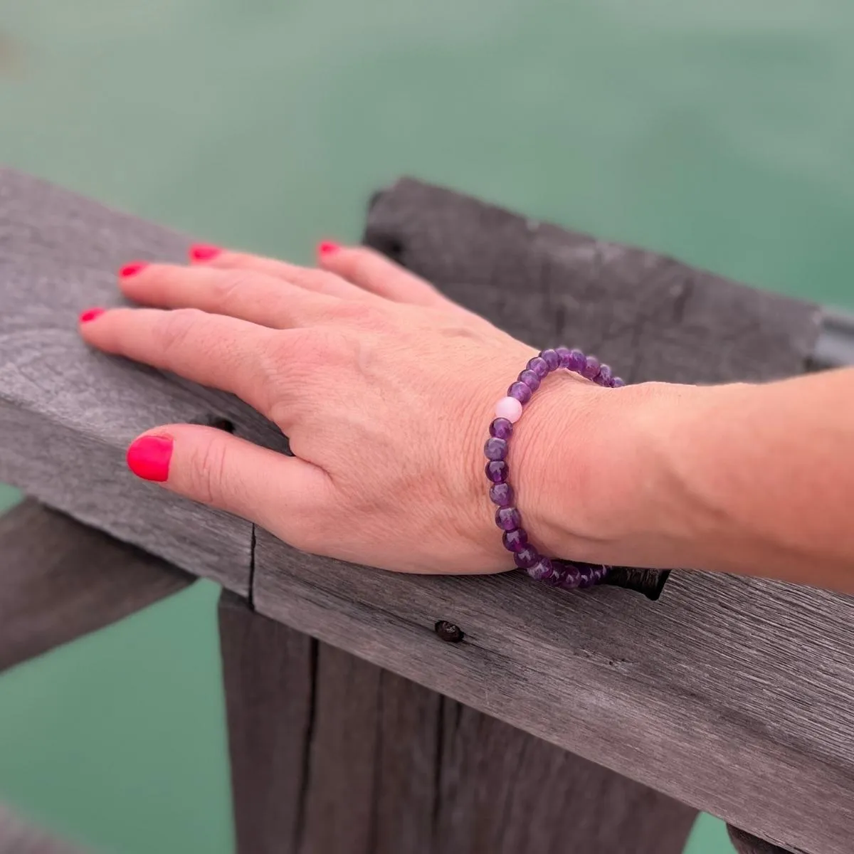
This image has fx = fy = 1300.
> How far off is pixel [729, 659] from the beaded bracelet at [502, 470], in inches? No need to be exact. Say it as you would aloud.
Three inches
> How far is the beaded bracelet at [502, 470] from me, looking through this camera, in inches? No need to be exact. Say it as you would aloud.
Fifteen inches
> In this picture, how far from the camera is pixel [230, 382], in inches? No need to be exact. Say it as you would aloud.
Seventeen inches
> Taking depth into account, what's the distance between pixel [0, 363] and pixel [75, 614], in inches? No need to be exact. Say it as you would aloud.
Four inches
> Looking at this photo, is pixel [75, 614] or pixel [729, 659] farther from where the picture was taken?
Pixel [75, 614]
